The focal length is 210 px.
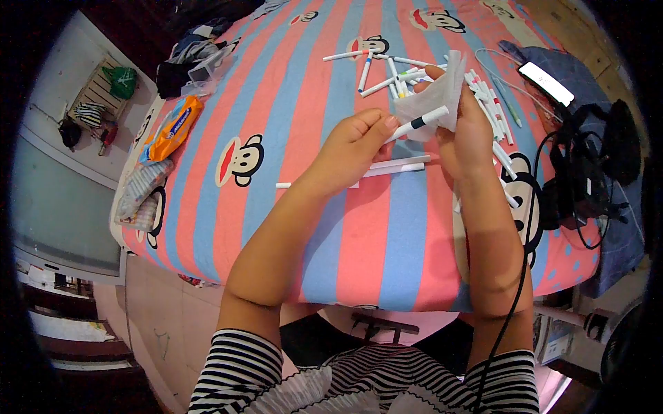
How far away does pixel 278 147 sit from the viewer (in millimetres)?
357

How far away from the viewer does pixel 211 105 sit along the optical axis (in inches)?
17.51

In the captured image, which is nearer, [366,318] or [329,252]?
[329,252]

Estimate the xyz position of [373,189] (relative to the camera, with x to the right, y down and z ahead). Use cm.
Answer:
(5.5, -2.3, 29.4)

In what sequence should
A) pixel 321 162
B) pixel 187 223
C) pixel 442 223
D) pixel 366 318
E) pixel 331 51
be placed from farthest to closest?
pixel 366 318 > pixel 331 51 > pixel 187 223 > pixel 442 223 > pixel 321 162

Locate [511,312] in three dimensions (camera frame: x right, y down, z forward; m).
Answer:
(0.207, 0.124, 0.158)

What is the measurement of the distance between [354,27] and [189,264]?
71.7 cm

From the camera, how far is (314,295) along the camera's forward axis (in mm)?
309

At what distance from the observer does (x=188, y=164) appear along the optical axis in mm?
391

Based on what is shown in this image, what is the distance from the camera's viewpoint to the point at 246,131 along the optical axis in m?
0.383

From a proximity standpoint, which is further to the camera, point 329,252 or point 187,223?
point 187,223

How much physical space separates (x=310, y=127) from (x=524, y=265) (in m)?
0.393

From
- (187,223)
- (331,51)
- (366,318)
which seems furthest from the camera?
(366,318)

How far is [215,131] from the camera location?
40.3cm

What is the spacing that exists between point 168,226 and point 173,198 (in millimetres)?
65

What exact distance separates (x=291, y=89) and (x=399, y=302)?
0.444 m

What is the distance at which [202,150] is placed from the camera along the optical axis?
391 mm

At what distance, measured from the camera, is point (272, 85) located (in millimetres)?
412

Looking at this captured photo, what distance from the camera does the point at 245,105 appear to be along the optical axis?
16.12 inches

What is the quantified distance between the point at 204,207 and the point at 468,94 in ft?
1.433

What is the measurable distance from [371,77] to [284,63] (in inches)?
9.09

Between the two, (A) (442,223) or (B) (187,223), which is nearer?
(A) (442,223)

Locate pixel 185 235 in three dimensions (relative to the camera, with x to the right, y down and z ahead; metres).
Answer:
(-0.300, 0.060, 0.354)
